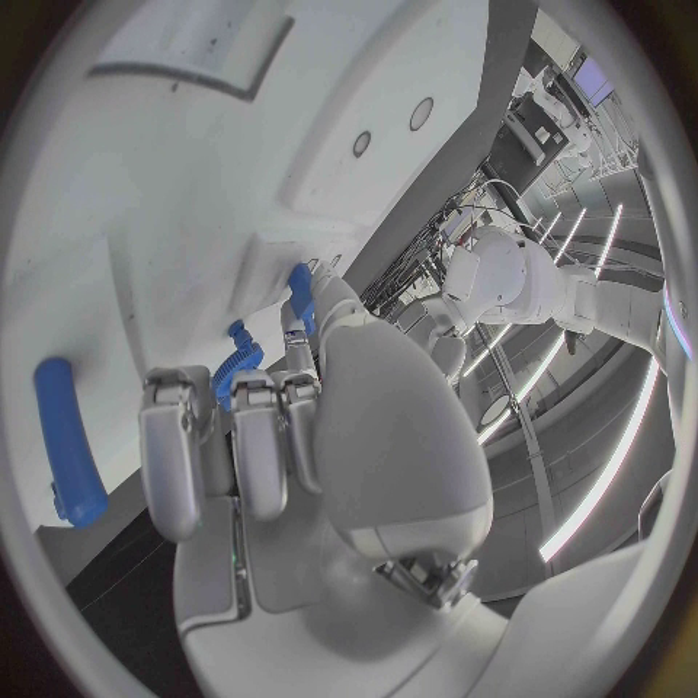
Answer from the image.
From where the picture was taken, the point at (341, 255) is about 172 mm away.
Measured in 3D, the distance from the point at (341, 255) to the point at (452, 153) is 218 mm.
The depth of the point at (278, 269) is 115 mm.
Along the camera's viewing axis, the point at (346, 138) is 70 mm out.
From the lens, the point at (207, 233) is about 64 mm away.
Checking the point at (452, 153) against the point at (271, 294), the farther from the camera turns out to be the point at (452, 153).
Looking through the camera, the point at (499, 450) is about 2477 mm away.
